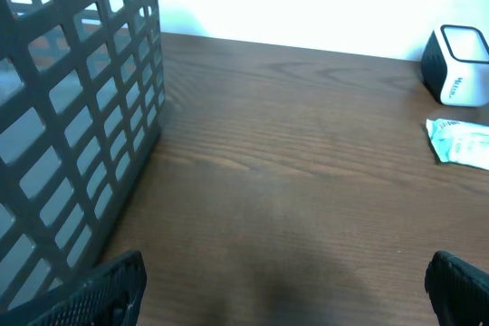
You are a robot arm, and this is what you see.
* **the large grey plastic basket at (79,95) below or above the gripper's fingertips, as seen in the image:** Above.
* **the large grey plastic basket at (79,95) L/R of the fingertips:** Left.
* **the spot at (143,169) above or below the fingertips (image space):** Above.
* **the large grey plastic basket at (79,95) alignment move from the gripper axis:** 11.8 cm left, 3.3 cm up.
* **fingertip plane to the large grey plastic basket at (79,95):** 9.7 cm.
